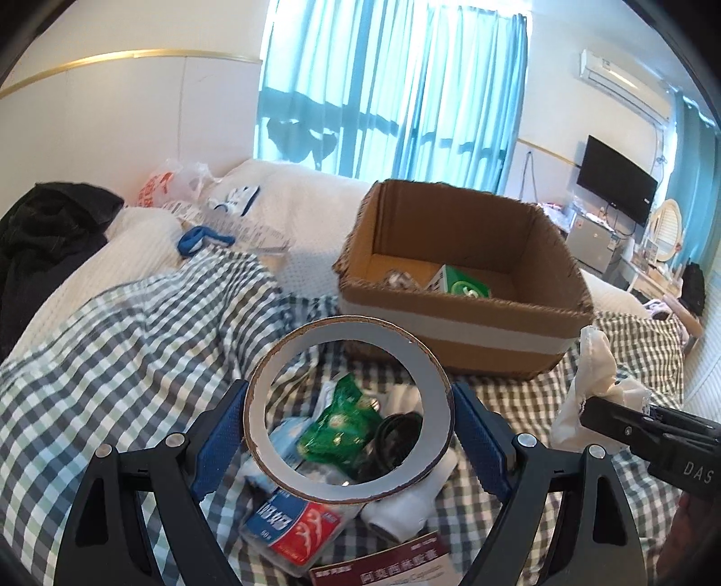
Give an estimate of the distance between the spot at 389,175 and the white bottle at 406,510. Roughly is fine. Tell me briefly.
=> It comes to 224 centimetres.
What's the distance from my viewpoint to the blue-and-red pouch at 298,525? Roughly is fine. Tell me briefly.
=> Maybe 14 centimetres.
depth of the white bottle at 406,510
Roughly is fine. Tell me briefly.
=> Around 17 centimetres.
